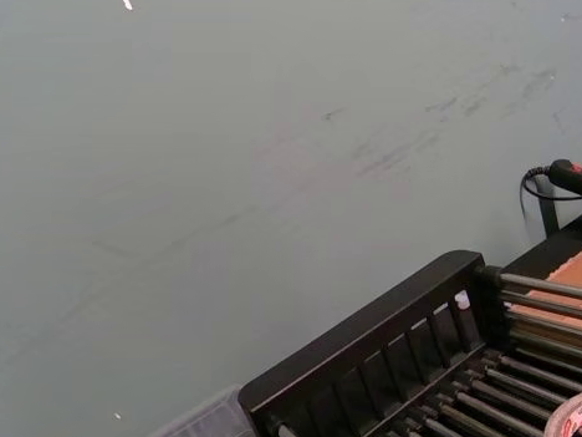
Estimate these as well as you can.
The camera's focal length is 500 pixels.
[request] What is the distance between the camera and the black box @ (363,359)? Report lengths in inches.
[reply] 16.1
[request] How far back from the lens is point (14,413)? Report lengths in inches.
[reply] 17.2
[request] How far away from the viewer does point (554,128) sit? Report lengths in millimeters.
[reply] 638
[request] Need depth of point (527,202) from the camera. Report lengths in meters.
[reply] 0.649
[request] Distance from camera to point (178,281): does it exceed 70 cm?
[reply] Nope
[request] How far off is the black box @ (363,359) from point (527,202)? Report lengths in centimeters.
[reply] 36.7
